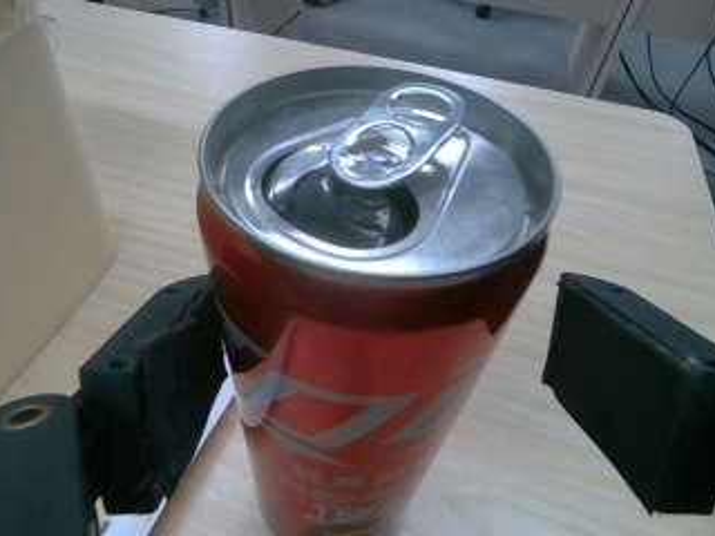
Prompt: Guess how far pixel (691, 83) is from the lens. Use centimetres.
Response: Around 191.2 cm.

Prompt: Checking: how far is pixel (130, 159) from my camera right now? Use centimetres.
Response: About 30.4 cm.

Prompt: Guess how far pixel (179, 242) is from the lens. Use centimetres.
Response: Its depth is about 26.0 cm.

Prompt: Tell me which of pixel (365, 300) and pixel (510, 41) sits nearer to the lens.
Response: Pixel (365, 300), it seems.

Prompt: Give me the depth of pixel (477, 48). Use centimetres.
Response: 203.9 cm.

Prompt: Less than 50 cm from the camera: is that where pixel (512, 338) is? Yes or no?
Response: yes

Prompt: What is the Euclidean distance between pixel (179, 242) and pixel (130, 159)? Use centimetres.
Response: Around 8.6 cm.

